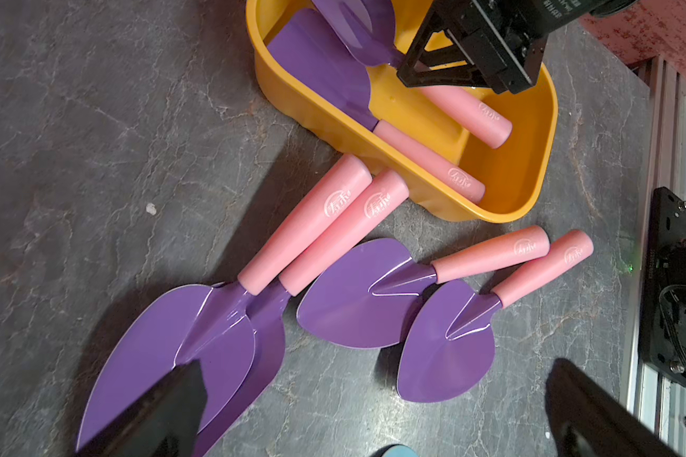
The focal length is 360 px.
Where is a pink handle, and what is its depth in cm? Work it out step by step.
Location: (339, 188)
Edges: (245, 288), (362, 163)
Apparent span = sqrt((362 - 245)^2 + (288 - 163)^2) = 171 px
Actual span ≈ 10.2 cm
Distance from the camera = focal length * actual span / apparent span = 360 * 10.2 / 171 = 21.5 cm
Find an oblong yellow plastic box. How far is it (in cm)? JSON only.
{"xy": [510, 168], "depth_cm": 30.6}
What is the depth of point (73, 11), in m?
0.240
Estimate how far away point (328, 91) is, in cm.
27.9
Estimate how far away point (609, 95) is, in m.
0.456
